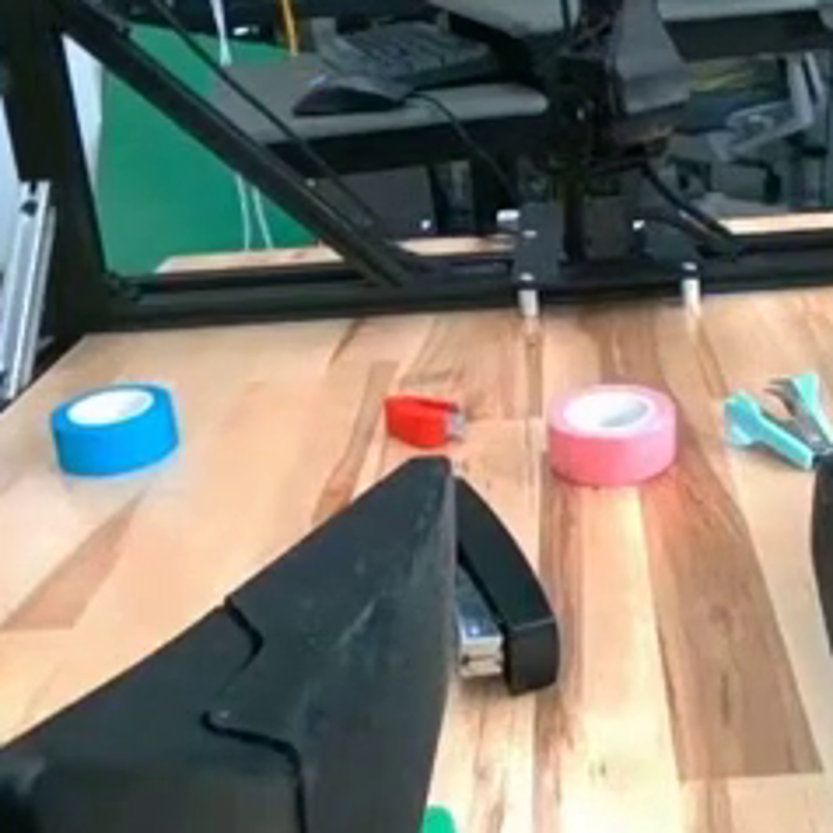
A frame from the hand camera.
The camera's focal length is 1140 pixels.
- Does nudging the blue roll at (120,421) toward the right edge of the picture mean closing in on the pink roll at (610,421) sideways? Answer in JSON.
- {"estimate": "yes"}
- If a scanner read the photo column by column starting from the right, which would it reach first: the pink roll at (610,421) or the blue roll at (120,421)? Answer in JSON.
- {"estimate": "the pink roll"}
